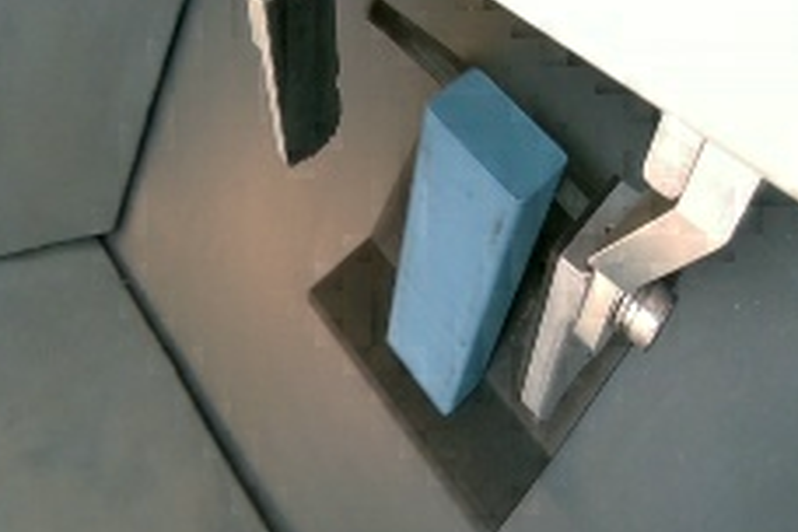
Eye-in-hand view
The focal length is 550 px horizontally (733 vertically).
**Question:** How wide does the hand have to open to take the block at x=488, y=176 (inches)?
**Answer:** 1.7 in

